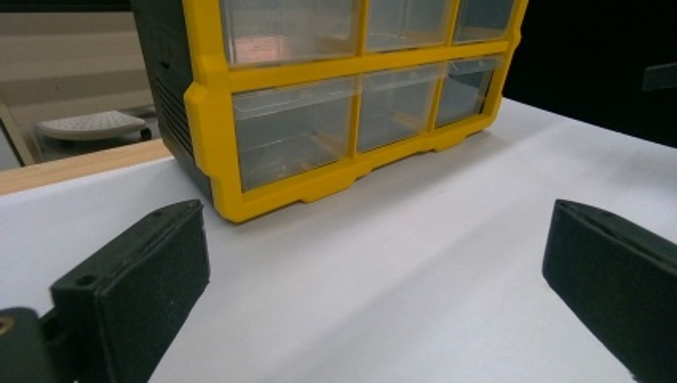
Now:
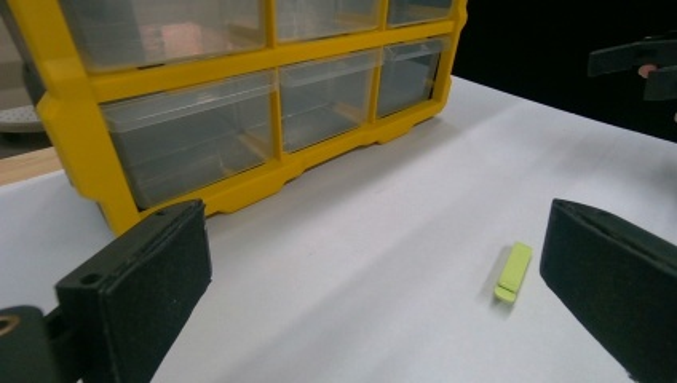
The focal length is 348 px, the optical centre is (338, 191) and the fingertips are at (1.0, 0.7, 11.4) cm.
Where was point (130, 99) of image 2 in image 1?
[251, 92]
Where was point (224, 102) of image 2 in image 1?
[319, 100]
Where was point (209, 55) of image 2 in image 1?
[311, 59]
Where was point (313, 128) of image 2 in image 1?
[378, 133]
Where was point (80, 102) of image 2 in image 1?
[220, 91]
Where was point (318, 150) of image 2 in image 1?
[384, 153]
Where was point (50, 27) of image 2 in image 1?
[211, 28]
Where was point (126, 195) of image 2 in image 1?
[236, 176]
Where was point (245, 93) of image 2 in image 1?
[336, 93]
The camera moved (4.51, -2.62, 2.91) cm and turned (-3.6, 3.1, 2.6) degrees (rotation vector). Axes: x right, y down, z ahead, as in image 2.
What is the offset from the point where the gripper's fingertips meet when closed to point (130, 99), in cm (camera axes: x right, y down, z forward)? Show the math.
In image 1: (251, 92)
Lens distortion: small
With the camera's turn undone = (251, 92) rotated by (3.6, -3.1, -2.6) degrees = (224, 71)
Parallax in x = 224 - 130 = 94 px
Pixels from centre = 224 - 338 = -114 px
Depth = (focal length * move right - pixels from centre * move ahead) / parallax = (348 * 4.51 - (-114) * 2.91) / 94 = (1569.48 - (-331.74)) / 94 = 1901.22 / 94 = 20.2 cm
Right of the camera = (x - centre x) * depth / focal length = (130 - 338) * 20.2 / 348 = -12.1 cm
Down from the camera = (y - centre y) * depth / focal length = (99 - 191) * 20.2 / 348 = -5.3 cm
Offset = (right, down, depth) - fingertips = (-12.1, -5.3, 20.2) - (1.0, 0.7, 11.4) = (-13.1, -6.0, 8.8) cm
Would the fingertips close on that exact spot? no
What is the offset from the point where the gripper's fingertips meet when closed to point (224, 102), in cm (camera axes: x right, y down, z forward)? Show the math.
In image 1: (319, 100)
Lens distortion: small
With the camera's turn undone = (319, 100) rotated by (3.6, -3.1, -2.6) degrees = (295, 77)
Parallax in x = 295 - 224 = 71 px
Pixels from centre = 295 - 338 = -43 px
Depth = (focal length * move right - pixels from centre * move ahead) / parallax = (348 * 4.51 - (-43) * 2.91) / 71 = (1569.48 - (-125.13)) / 71 = 1694.61 / 71 = 23.9 cm
Right of the camera = (x - centre x) * depth / focal length = (224 - 338) * 23.9 / 348 = -7.8 cm
Down from the camera = (y - centre y) * depth / focal length = (102 - 191) * 23.9 / 348 = -6.1 cm
Offset = (right, down, depth) - fingertips = (-7.8, -6.1, 23.9) - (1.0, 0.7, 11.4) = (-8.8, -6.8, 12.5) cm
Would the fingertips close on that exact spot? no
